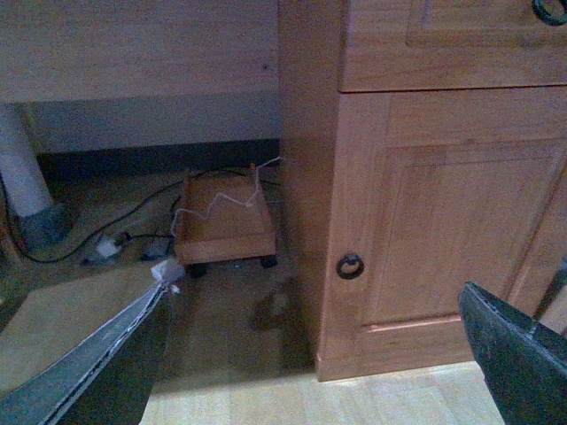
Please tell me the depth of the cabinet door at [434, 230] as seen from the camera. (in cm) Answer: That's 49.4 cm.
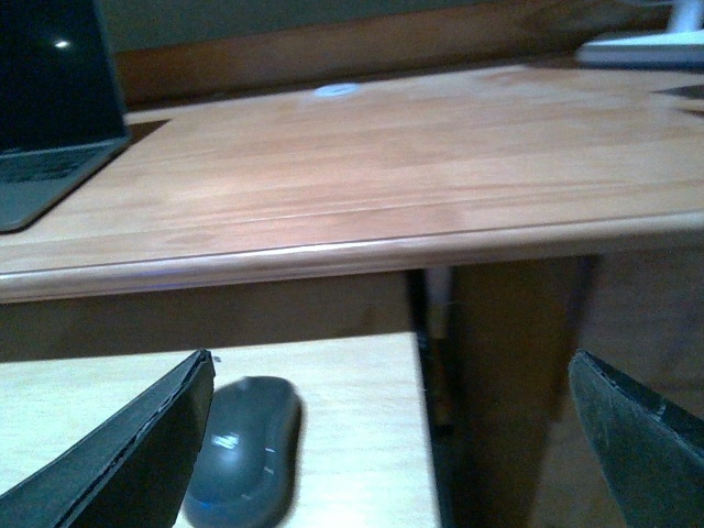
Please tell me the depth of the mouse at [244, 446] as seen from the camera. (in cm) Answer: That's 21.7 cm.
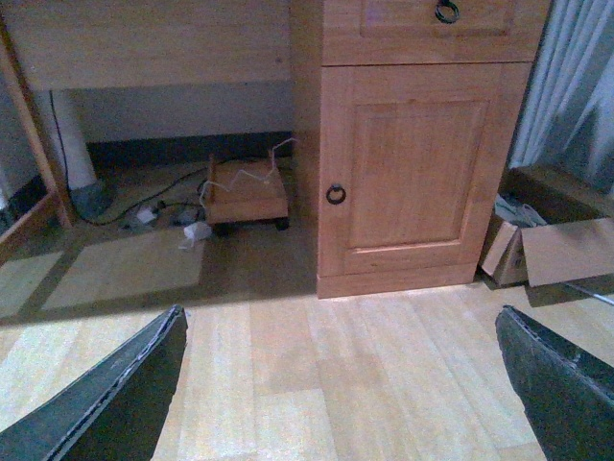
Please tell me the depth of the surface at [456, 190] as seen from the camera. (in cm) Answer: That's 83.0 cm.
